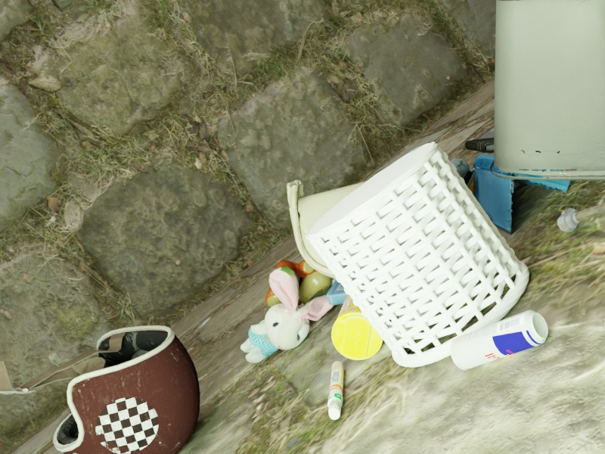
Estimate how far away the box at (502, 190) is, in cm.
108.1
